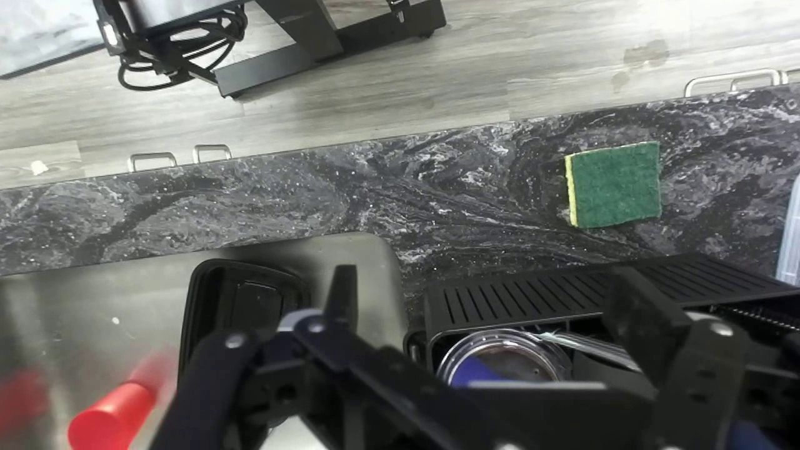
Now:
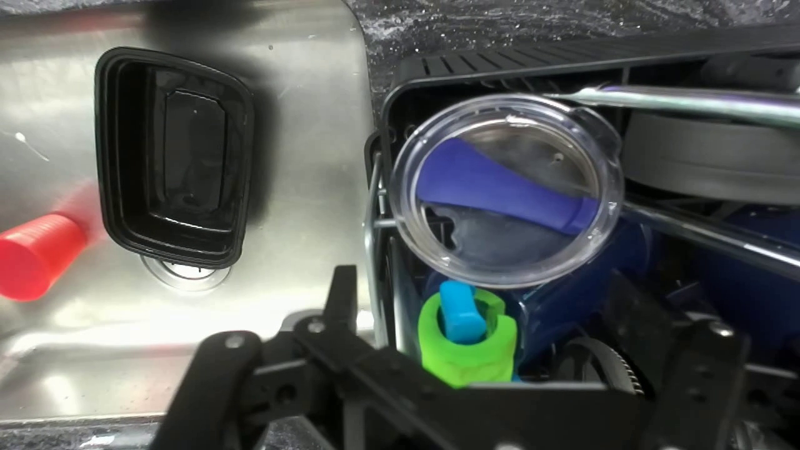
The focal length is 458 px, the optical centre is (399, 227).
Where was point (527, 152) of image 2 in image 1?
[517, 367]
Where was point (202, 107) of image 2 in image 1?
[264, 294]
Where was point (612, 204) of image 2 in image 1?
hidden
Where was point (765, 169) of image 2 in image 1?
[639, 393]
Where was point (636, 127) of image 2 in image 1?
[578, 358]
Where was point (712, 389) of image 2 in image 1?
on the gripper
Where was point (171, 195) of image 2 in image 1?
hidden
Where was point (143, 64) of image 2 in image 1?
[225, 267]
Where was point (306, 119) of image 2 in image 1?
hidden
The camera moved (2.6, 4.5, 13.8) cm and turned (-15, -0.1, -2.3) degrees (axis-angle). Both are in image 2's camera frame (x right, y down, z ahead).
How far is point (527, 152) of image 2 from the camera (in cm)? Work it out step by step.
Same point in image 1: (517, 367)
Lens distortion: small
Corrected for the turn = (517, 367) rotated by (15, 0.1, 2.3) degrees = (509, 247)
Disparity in y = 247 − 152 = 95 px
Pixels from centre = 247 − 227 = 20 px
Depth = (focal length × move down − pixels from centre × move ahead) / disparity = (458 × 4.5 − 20 × 13.8) / 95 = (2061 − 276) / 95 = 1785 / 95 = 18.8 cm
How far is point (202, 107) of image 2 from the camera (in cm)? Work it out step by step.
Same point in image 1: (264, 294)
Lens distortion: small
Corrected for the turn = (264, 294) rotated by (15, 0.1, 2.3) degrees = (265, 168)
Disparity in x = 265 − 202 = 63 px
Pixels from centre = 265 − 399 = -134 px
Depth = (focal length × move right − pixels from centre × move ahead) / disparity = (458 × 2.6 − (-134) × 13.8) / 63 = (1190.8 − (-1849.2)) / 63 = 3040 / 63 = 48.3 cm
